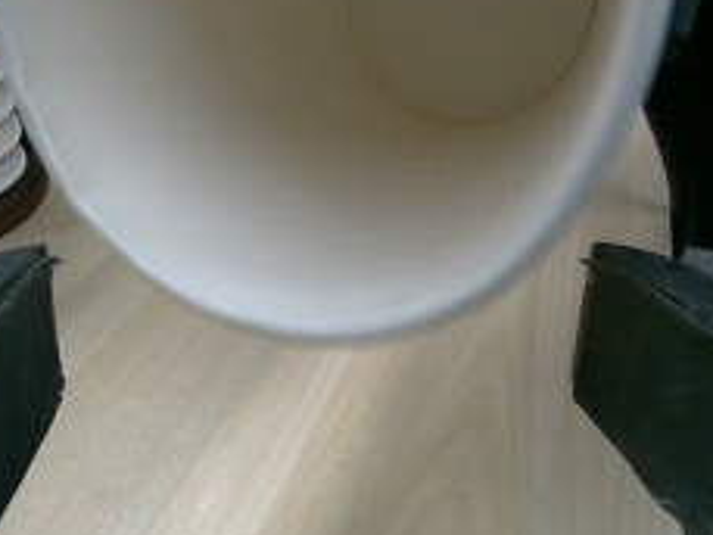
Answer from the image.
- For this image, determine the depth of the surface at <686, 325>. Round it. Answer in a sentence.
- The surface at <686, 325> sits 8 cm from the camera.
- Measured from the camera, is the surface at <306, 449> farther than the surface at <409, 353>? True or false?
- False
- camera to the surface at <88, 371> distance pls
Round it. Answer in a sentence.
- Along the camera's viewing axis, the surface at <88, 371> is 22 cm out.
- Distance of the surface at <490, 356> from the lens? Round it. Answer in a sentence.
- The distance from the camera to the surface at <490, 356> is 26 cm.
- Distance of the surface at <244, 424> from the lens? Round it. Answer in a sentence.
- Measured from the camera, the surface at <244, 424> is 22 cm away.
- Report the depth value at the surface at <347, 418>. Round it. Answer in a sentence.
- From where the picture was taken, the surface at <347, 418> is about 23 cm away.
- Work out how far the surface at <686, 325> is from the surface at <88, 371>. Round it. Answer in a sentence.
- The distance from the surface at <686, 325> to the surface at <88, 371> is 19 cm.
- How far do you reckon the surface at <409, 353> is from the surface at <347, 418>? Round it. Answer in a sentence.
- The distance separating the surface at <409, 353> and the surface at <347, 418> is roughly 4 cm.
